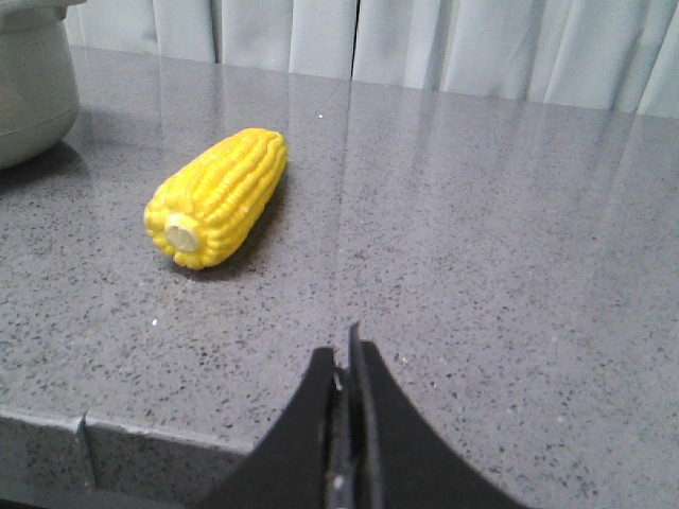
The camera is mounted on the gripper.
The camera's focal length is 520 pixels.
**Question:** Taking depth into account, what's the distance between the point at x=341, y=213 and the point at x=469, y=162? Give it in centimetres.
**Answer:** about 17.2 cm

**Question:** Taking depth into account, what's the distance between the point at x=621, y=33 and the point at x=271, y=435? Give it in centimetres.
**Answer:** about 74.1 cm

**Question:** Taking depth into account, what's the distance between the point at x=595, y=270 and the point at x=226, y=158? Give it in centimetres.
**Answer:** about 23.1 cm

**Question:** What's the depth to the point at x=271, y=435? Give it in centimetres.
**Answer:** about 7.9 cm

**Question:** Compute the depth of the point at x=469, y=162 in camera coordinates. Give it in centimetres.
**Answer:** about 47.4 cm

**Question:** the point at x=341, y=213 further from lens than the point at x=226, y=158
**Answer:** yes

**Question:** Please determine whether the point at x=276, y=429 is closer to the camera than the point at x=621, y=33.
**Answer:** yes

